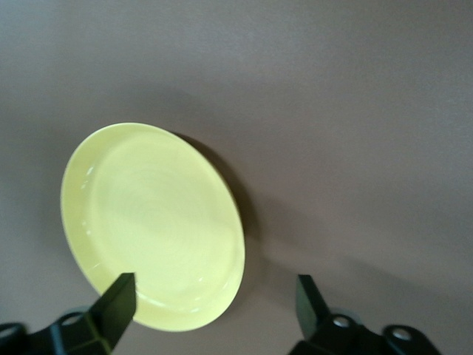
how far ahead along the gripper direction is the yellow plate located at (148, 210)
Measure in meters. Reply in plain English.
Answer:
Along where the gripper points, the separation between its tips and the yellow plate is 0.083 m.
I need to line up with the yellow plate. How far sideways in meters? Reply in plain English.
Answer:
The left-right offset of the yellow plate with respect to the end effector is 0.065 m to the left.
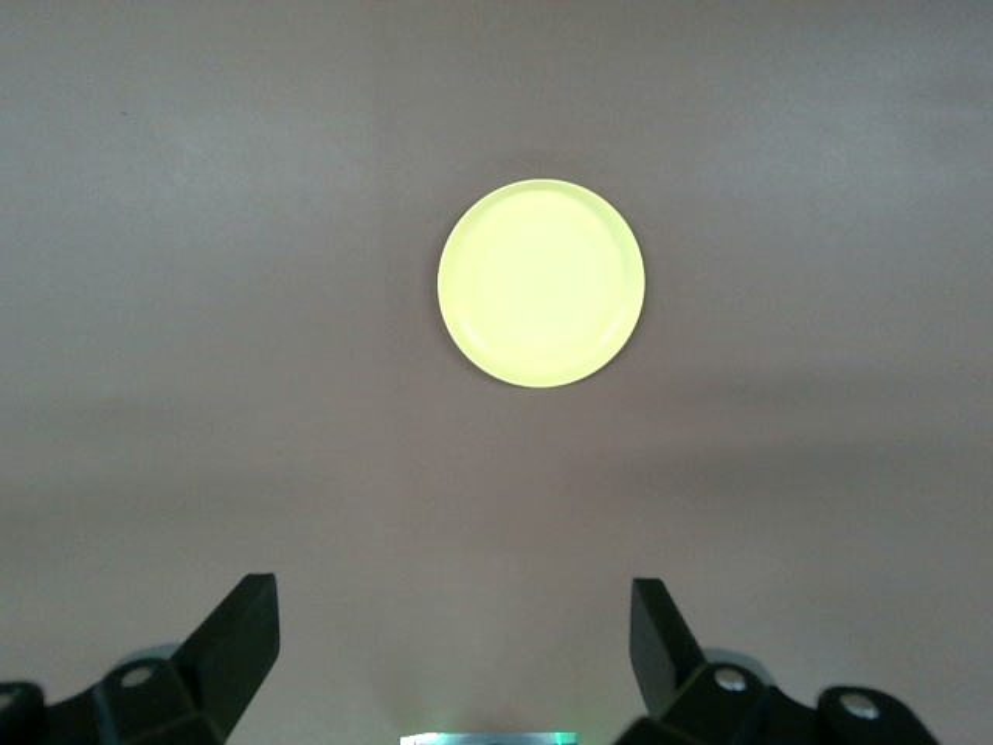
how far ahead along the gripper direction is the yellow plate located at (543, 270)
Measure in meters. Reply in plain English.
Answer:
Along where the gripper points, the separation between its tips and the yellow plate is 0.393 m.
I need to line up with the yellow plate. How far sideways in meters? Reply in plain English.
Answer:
The left-right offset of the yellow plate with respect to the end effector is 0.054 m to the right.
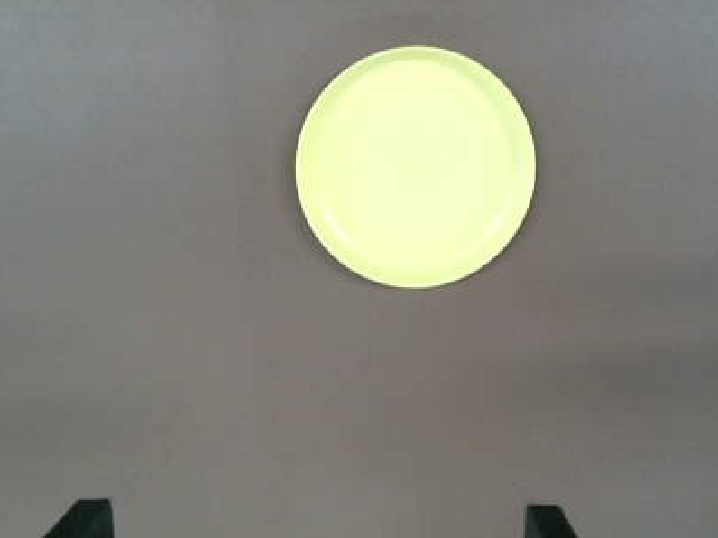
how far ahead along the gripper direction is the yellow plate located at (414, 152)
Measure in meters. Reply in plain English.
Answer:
Along where the gripper points, the separation between its tips and the yellow plate is 0.394 m.
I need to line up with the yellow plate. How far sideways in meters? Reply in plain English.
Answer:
The left-right offset of the yellow plate with respect to the end effector is 0.047 m to the right.
